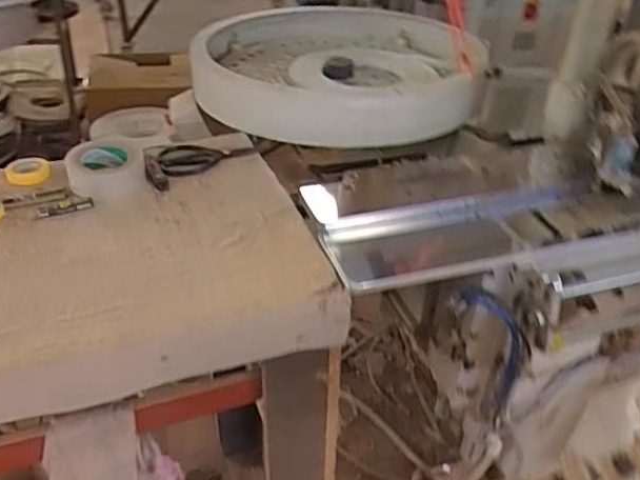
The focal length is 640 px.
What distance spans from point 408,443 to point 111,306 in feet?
3.97

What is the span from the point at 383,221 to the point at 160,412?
43.6cm

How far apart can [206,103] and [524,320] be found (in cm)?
72.5

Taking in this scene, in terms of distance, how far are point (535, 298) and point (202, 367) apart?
1.692ft

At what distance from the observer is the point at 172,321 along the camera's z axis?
0.83 m

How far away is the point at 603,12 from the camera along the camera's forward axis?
3.736 feet

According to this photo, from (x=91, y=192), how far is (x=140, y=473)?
442mm

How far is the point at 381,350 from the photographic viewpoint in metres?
2.01

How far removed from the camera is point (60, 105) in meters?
2.73

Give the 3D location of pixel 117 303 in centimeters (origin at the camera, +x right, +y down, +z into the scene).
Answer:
(-26.0, 8.2, 83.3)

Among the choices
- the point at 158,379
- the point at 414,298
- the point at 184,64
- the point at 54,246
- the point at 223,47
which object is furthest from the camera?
the point at 184,64

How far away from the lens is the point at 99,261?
0.90 meters

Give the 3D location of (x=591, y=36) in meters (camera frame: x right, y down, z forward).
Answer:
(0.494, -0.371, 1.161)

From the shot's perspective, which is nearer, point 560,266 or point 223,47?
point 560,266

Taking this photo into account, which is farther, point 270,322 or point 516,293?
point 516,293

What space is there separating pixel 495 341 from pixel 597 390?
359mm

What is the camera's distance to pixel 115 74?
9.108 ft

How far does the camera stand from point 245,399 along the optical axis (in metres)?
0.96

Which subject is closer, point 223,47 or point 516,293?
point 516,293

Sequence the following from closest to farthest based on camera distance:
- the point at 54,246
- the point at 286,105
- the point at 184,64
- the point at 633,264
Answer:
the point at 54,246 → the point at 633,264 → the point at 286,105 → the point at 184,64

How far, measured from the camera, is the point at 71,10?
8.395ft

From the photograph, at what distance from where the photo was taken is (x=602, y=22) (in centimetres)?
115.3

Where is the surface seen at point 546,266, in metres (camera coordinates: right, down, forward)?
(0.350, 0.041, 0.987)
